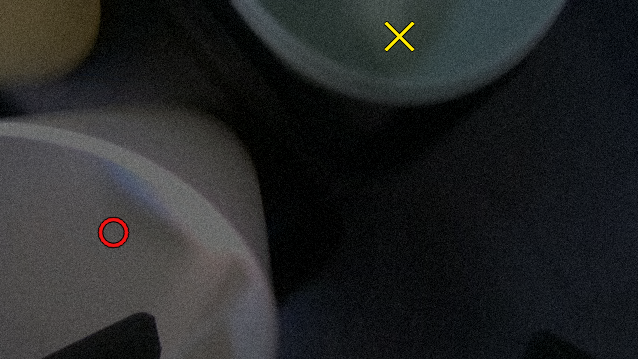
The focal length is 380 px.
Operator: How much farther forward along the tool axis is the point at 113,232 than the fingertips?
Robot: Estimated 5.3 centimetres.
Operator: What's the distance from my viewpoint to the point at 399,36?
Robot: It's about 15.1 centimetres away.
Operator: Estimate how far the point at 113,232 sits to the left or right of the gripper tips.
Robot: Close to 8.9 centimetres to the left.
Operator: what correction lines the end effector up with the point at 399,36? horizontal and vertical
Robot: You'd go 2.2 centimetres to the right and 6.7 centimetres up.
